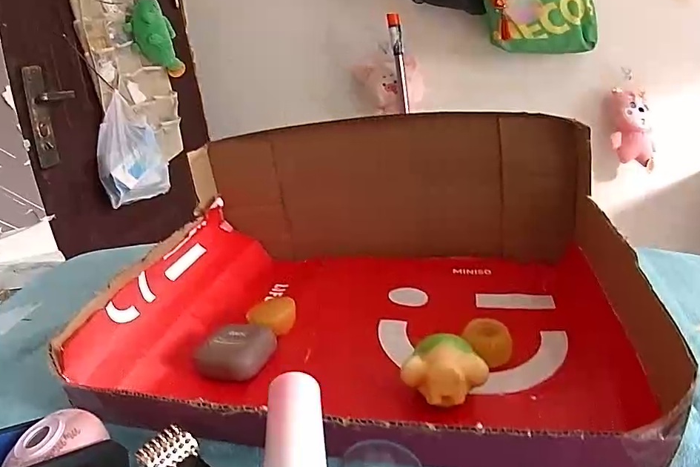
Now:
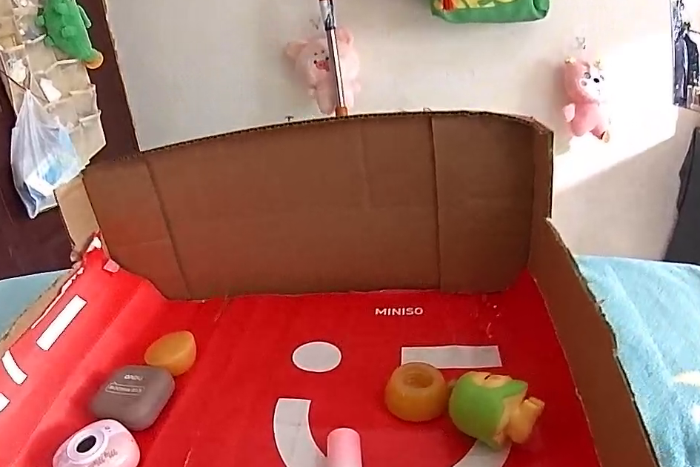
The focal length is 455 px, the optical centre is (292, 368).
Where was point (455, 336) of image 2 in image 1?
[518, 288]
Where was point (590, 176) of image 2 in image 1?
[634, 201]
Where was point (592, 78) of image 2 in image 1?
[637, 107]
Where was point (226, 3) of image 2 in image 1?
[300, 25]
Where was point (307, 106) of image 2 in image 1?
hidden
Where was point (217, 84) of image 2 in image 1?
[290, 101]
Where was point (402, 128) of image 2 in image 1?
[475, 124]
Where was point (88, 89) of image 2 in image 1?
[170, 95]
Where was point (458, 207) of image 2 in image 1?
[519, 189]
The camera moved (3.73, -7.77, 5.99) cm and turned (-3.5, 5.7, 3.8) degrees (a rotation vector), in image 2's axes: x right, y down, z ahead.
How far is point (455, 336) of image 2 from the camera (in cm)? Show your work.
Match in image 1: (518, 288)
Lens distortion: too large to triangulate
Depth by eye ≈ 29.7 cm
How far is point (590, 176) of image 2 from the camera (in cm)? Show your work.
Match in image 1: (634, 201)
Lens distortion: too large to triangulate
Depth by eye ≈ 108.9 cm
